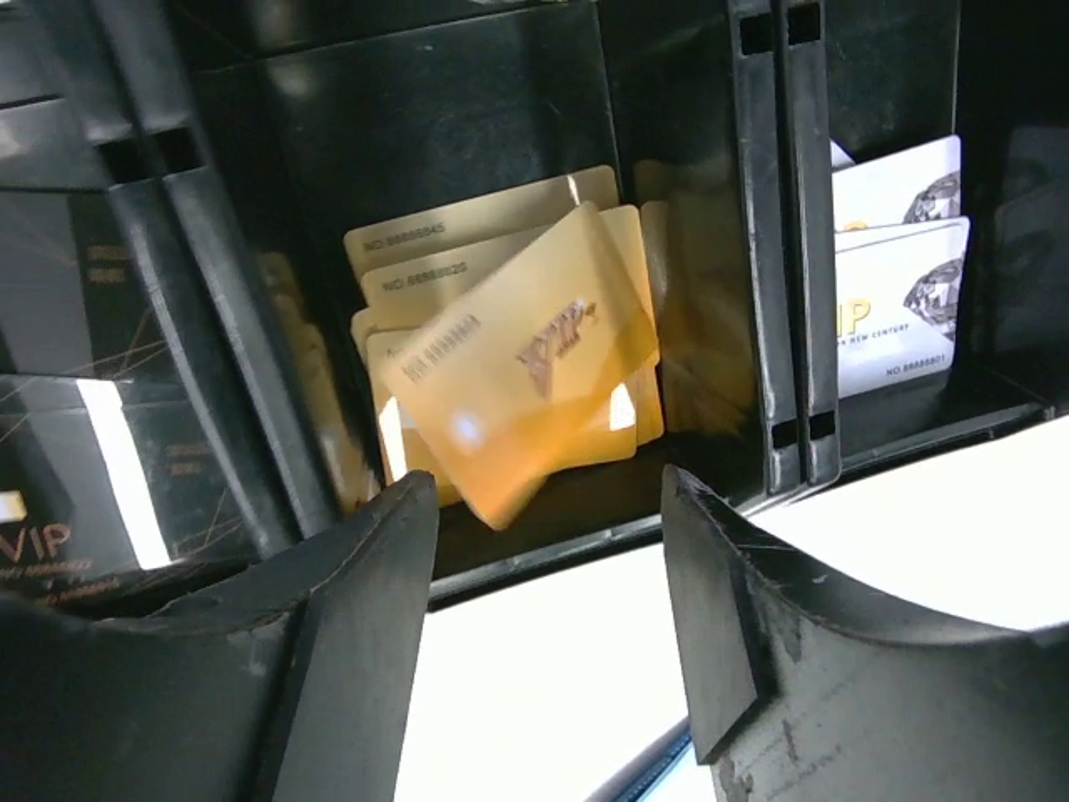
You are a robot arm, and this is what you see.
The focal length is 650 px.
* **approx. length of the gold credit card @ (498, 383) (mm):** 81
* **the gold credit card @ (498, 383) observed depth (mm):** 197
* **the gold credit card @ (498, 383)_width (mm):** 56
